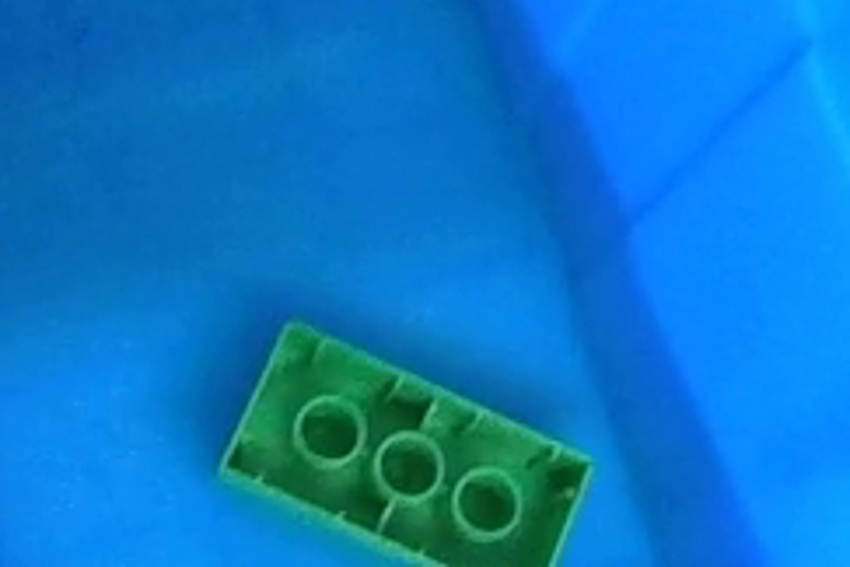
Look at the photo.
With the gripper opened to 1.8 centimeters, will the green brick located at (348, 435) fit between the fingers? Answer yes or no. No
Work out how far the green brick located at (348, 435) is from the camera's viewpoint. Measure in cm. 26.1
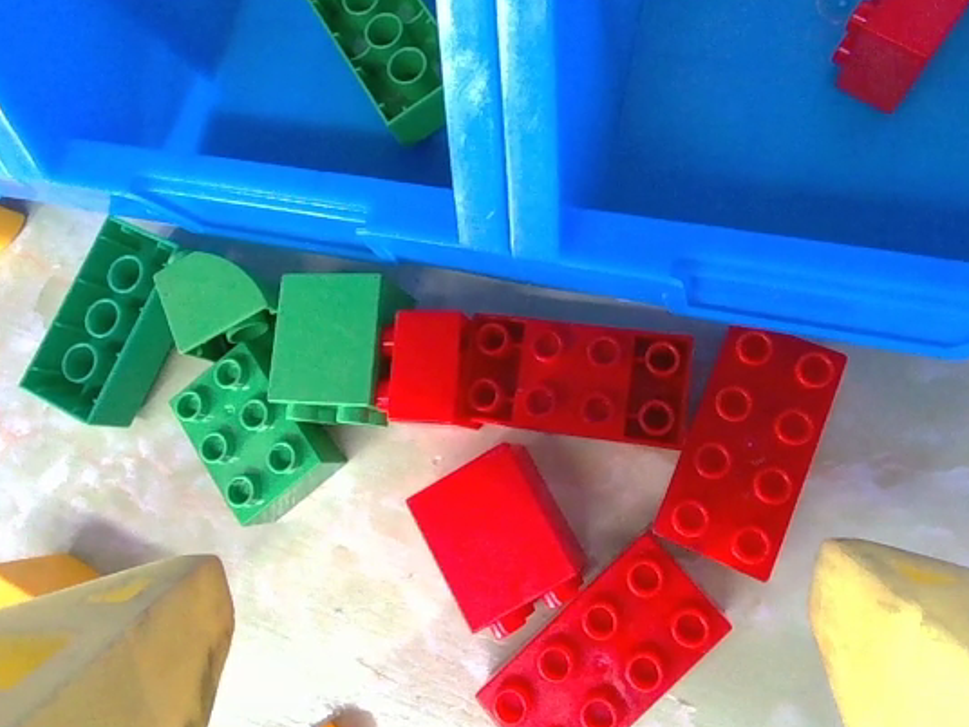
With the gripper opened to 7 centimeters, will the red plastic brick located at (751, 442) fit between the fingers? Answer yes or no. Yes
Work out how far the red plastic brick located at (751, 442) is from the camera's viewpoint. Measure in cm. 18.5
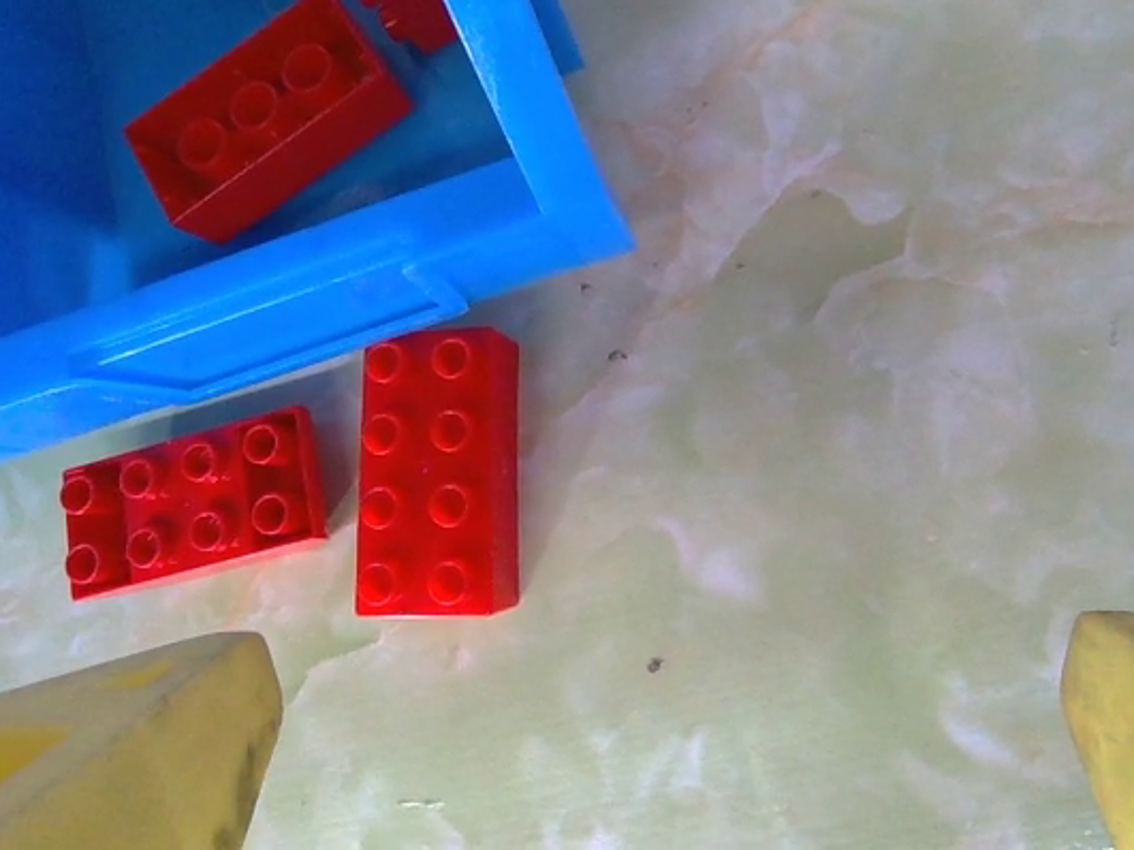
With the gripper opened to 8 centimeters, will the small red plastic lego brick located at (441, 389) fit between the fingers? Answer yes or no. Yes
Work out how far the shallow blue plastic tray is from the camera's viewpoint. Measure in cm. 16.5
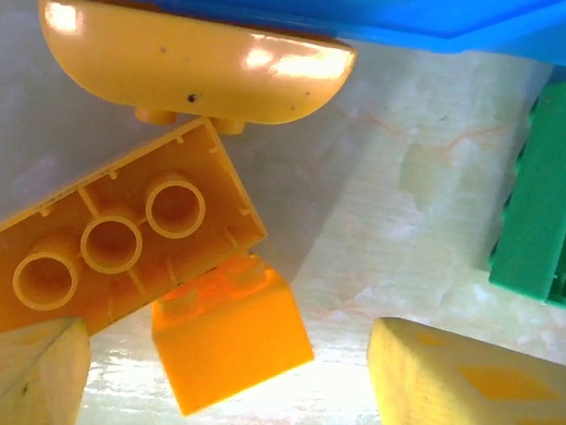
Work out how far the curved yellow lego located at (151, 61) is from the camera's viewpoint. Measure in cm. 8.5
